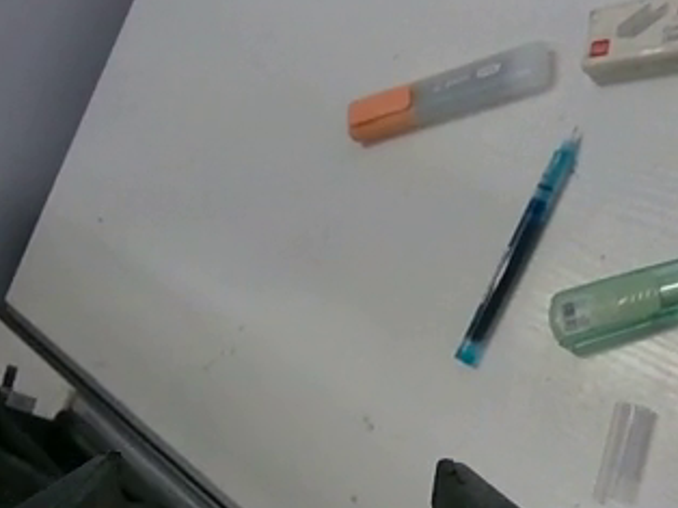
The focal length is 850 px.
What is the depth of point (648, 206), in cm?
37.2
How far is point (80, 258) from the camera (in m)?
0.648
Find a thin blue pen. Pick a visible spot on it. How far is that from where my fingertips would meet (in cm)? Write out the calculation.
Where the fingertips would meet: at (274, 483), depth: about 14.9 cm
Thin blue pen: at (556, 176), depth: about 40.2 cm
Forward = object depth - fingertip depth = 40.2 - 14.9 = 25.3 cm
Right of the fingertips: about 12.3 cm
Down from the fingertips: about -11.3 cm
Distance = sqrt(forward^2 + right^2 + down^2) = sqrt(25.3^2 + 12.3^2 + (-11.3)^2) = 30.3 cm
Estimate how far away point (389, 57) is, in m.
0.487
